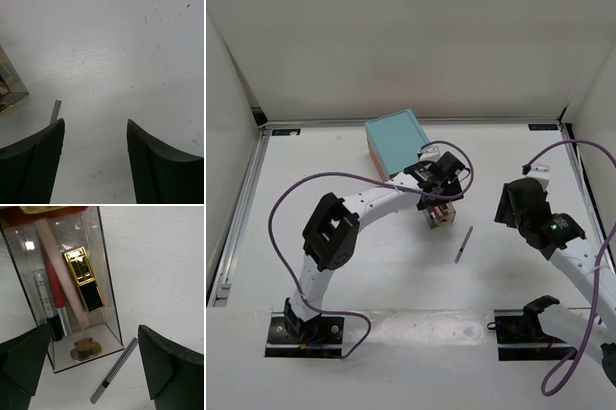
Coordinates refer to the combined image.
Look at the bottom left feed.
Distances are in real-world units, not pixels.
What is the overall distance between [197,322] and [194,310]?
0.03 m

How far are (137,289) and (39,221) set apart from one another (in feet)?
0.49

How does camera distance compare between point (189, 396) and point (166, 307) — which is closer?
point (189, 396)

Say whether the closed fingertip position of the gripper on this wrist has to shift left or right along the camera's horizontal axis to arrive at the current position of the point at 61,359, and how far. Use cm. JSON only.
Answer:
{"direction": "left", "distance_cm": 3.7}

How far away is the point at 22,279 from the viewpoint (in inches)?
7.56

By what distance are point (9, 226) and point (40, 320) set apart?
107 mm

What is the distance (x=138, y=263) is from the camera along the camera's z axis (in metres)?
0.23

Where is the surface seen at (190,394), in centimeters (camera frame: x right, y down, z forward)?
(3.5, 3.4, 6.5)

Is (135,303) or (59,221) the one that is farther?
(135,303)

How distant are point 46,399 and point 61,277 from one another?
0.615 feet

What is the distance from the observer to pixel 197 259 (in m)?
0.25

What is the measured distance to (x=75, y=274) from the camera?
181 millimetres

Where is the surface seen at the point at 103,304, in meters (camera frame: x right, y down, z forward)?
(0.002, -0.004, 0.204)

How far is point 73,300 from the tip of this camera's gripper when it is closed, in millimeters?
62

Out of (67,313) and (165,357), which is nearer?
(165,357)

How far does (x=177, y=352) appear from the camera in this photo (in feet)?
0.28

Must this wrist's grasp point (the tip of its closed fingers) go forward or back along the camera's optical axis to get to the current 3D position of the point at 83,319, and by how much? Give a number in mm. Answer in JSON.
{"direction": "forward", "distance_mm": 62}

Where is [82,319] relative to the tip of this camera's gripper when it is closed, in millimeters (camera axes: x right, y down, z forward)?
(-17, -3, 62)

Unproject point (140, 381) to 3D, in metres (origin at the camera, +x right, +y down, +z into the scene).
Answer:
(0.067, 0.129, 0.293)

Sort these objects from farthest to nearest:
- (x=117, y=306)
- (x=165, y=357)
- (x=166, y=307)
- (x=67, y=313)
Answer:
(x=166, y=307), (x=117, y=306), (x=67, y=313), (x=165, y=357)

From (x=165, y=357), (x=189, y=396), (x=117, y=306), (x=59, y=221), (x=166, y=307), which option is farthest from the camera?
(x=166, y=307)

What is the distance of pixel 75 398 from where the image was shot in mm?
264

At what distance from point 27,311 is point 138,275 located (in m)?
0.15

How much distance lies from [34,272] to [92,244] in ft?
0.25

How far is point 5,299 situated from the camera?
0.634 ft

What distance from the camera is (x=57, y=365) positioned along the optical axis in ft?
0.57

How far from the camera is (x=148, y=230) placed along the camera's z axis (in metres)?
0.22
